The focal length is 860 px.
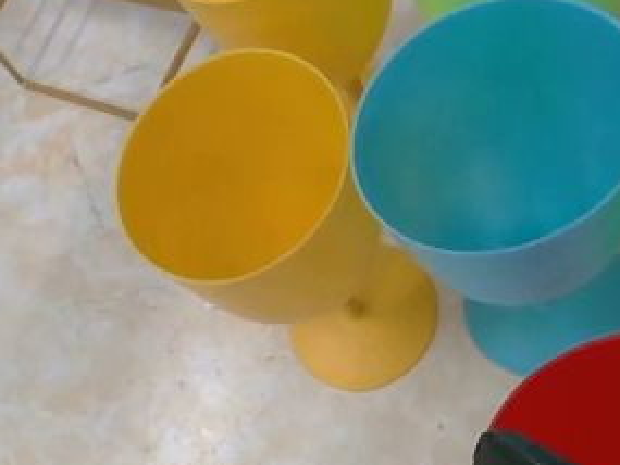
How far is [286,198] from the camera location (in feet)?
1.14

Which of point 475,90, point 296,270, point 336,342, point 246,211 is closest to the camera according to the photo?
point 296,270

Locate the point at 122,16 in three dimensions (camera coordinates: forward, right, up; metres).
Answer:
(0.554, -0.120, 0.137)

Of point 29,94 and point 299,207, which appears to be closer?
point 299,207

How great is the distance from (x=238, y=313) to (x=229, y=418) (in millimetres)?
143

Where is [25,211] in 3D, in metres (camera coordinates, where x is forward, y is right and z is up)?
(0.521, -0.177, 0.013)

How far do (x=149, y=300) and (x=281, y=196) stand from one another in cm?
15.0

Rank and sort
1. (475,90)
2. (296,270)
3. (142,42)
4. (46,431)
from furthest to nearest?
(142,42), (46,431), (475,90), (296,270)

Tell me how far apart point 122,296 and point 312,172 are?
0.18m

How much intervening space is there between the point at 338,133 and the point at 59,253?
26.2 centimetres

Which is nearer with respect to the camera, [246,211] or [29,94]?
[246,211]

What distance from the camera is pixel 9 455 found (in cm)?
45.7

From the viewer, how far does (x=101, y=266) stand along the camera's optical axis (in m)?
0.48

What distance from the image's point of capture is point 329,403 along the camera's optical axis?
0.41 m

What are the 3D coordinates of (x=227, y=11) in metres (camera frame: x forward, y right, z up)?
(0.307, -0.030, 0.077)

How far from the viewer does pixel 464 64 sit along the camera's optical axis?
28.1 cm

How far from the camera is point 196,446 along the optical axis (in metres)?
0.42

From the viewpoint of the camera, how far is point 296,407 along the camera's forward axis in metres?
0.41

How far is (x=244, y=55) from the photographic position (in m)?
0.29

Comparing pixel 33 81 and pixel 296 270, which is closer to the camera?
pixel 296 270

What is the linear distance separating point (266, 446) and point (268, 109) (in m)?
0.18

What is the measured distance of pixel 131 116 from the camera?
51.6cm

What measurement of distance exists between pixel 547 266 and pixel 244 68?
0.12m
